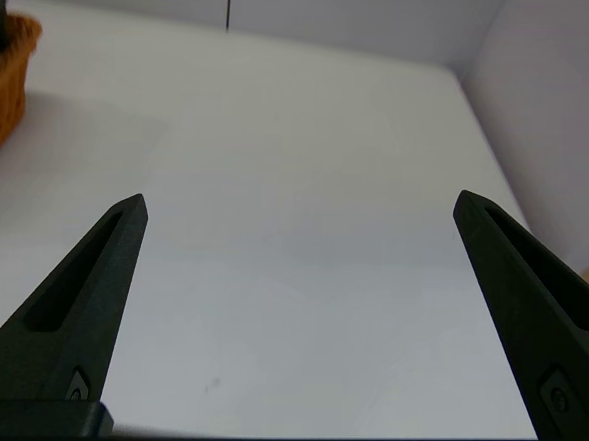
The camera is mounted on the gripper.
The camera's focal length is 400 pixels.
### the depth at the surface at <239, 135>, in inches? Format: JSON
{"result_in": 17.7}

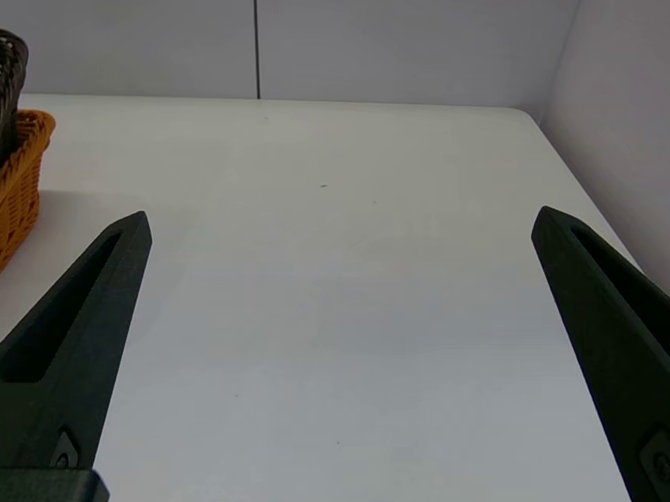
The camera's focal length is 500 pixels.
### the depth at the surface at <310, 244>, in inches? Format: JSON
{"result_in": 17.2}

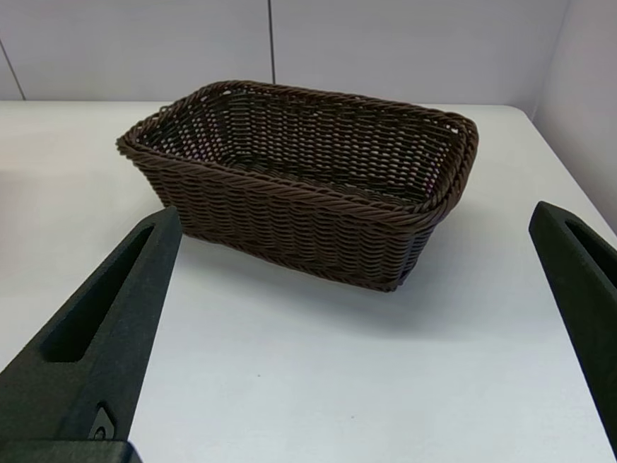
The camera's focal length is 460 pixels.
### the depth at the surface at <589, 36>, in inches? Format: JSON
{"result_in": 20.8}

